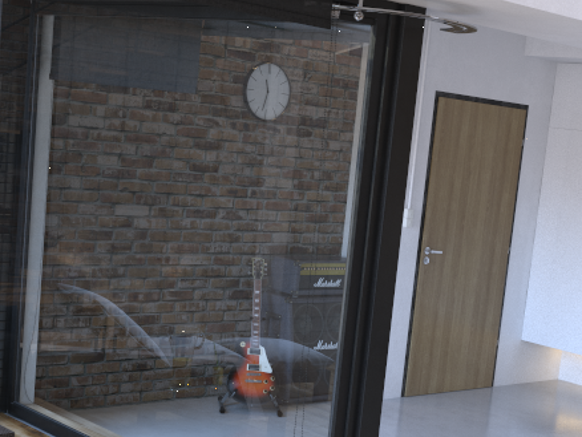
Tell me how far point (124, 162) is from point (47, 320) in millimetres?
547

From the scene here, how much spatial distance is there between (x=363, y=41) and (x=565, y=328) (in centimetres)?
510

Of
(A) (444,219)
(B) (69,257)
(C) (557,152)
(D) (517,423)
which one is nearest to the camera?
(B) (69,257)

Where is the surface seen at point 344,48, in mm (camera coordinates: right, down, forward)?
(185, -570, 4042)

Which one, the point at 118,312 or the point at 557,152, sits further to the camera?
the point at 557,152

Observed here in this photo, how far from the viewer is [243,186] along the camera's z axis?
3.96m

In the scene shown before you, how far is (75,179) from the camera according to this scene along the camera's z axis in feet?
12.3

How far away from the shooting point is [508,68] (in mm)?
8432

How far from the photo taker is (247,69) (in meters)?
3.92

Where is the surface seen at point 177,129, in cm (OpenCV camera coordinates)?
(-36, -28, 385)

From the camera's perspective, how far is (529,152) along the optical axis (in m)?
8.71

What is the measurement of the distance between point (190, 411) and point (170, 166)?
0.82 meters

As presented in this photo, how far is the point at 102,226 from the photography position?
3.79 m

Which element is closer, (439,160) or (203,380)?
(203,380)

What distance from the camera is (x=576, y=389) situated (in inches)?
353

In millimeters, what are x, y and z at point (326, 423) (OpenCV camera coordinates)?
(123, 729, 4177)

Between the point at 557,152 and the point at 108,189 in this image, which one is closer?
the point at 108,189

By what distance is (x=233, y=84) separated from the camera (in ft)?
12.8

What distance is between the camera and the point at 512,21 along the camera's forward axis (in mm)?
4207

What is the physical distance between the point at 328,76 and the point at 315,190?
385 mm

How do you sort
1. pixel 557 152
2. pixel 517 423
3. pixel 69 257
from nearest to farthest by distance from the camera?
pixel 69 257 → pixel 517 423 → pixel 557 152

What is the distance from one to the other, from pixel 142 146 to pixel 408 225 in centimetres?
432

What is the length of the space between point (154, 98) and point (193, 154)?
8.4 inches
